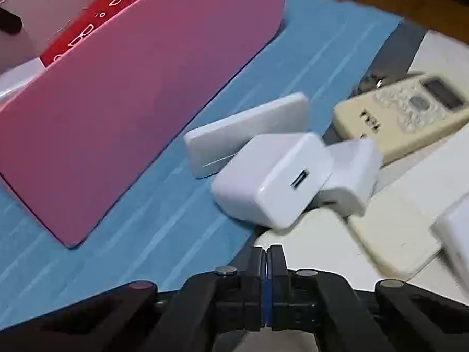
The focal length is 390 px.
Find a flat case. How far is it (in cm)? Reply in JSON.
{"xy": [247, 132], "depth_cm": 23.4}
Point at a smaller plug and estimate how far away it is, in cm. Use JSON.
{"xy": [349, 174], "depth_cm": 20.8}
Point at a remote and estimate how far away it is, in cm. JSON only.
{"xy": [409, 109], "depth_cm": 26.7}
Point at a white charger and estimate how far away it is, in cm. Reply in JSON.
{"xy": [273, 180], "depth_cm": 19.3}
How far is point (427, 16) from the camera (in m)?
1.179
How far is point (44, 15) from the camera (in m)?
0.327
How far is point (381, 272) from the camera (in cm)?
19.9
